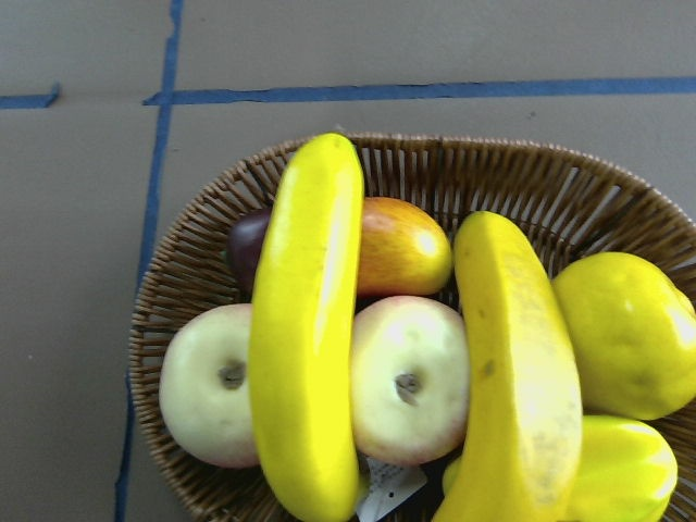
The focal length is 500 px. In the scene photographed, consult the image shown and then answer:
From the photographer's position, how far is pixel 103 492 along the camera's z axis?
32.0cm

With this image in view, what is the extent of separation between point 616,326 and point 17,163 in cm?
39.6

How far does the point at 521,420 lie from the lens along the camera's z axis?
0.623 ft

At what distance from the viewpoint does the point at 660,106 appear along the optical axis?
296 millimetres

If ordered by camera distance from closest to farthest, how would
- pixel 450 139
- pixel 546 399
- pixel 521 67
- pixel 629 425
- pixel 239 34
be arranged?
pixel 546 399
pixel 629 425
pixel 450 139
pixel 521 67
pixel 239 34

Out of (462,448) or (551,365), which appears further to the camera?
(462,448)

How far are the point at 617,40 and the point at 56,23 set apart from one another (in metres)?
0.391

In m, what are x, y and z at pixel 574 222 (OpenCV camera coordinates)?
(0.124, -0.020, 0.277)

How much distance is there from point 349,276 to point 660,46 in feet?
0.809

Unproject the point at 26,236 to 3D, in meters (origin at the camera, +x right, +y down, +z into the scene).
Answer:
(-0.228, -0.016, 0.355)

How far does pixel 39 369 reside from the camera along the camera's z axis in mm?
340

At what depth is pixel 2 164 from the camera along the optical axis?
0.365 meters

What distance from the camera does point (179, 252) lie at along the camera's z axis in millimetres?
293

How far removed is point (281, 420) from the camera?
0.196 metres

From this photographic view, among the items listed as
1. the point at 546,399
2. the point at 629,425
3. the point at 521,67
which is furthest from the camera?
the point at 521,67

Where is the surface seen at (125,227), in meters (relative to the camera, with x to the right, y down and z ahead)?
(-0.152, -0.022, 0.343)

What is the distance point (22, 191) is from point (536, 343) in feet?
1.171

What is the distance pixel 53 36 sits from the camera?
37.3cm

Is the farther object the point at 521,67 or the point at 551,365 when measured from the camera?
the point at 521,67

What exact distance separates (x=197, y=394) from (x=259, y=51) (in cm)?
23.3

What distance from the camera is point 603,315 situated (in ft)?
0.710

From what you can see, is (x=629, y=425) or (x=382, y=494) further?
(x=382, y=494)

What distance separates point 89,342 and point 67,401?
0.136 ft
